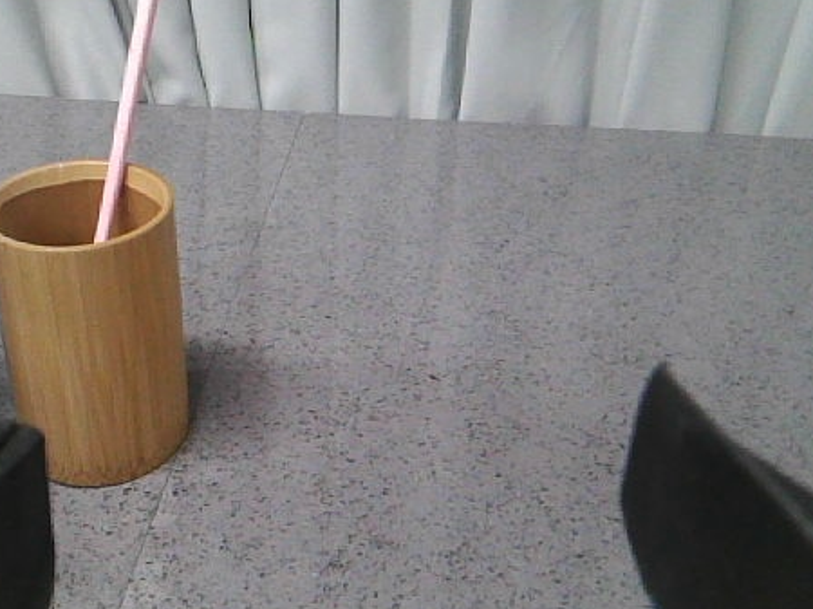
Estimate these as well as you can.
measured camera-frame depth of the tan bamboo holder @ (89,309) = 37 centimeters.
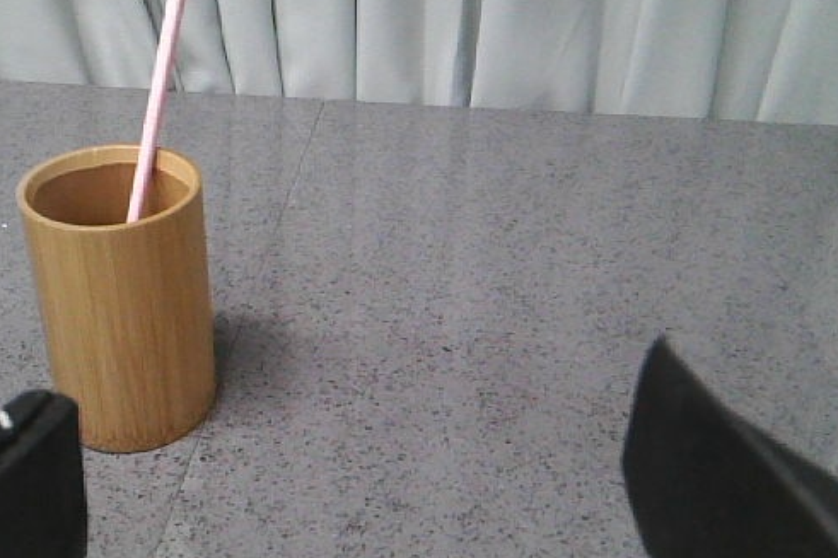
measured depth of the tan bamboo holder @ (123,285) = 37 centimeters.
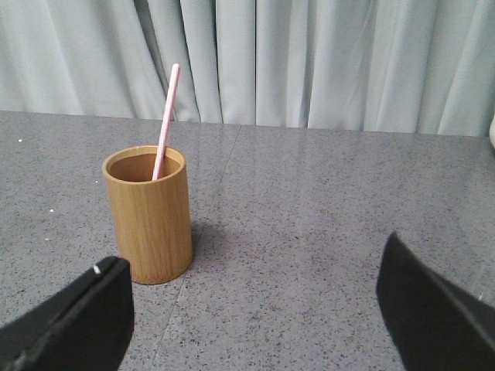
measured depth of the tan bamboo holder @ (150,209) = 37 centimeters.
